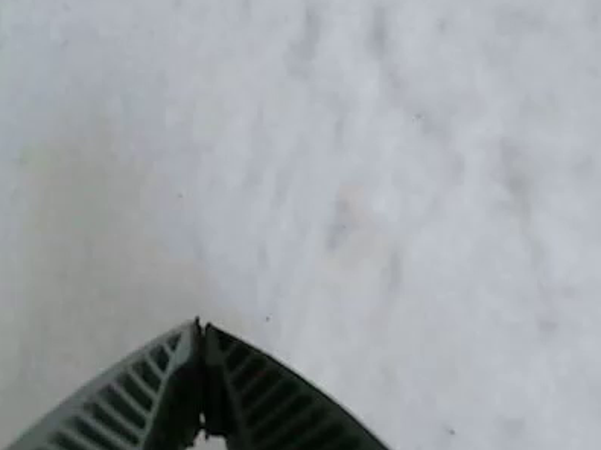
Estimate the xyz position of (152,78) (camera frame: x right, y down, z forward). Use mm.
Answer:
(-37, -37, 171)

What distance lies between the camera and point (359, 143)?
156 mm

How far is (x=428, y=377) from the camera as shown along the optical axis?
0.466ft

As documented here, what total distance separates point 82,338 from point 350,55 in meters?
0.09

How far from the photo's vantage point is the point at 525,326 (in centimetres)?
14.1

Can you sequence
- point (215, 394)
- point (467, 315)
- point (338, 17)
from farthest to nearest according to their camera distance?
point (338, 17)
point (467, 315)
point (215, 394)

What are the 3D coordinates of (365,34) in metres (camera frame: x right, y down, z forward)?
(0.015, -0.044, 0.162)

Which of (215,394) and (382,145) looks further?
(382,145)

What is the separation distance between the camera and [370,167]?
15.5 cm

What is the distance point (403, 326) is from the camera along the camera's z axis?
14.5 centimetres

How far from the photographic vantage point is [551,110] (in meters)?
0.15

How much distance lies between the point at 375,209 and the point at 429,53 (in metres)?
0.04

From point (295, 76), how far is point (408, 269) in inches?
2.06

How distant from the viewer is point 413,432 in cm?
14.0

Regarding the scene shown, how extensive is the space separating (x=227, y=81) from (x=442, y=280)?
68 millimetres

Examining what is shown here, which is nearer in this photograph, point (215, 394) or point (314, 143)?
point (215, 394)

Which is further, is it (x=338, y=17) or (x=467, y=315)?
(x=338, y=17)

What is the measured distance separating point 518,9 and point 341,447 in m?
0.11

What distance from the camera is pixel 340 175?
15.5 centimetres

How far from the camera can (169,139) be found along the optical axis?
16.6 centimetres

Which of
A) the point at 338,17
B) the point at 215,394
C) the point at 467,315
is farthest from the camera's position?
the point at 338,17

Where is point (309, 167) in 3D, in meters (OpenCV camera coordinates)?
(0.002, -0.013, 0.157)

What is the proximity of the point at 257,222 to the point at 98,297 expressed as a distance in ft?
0.14
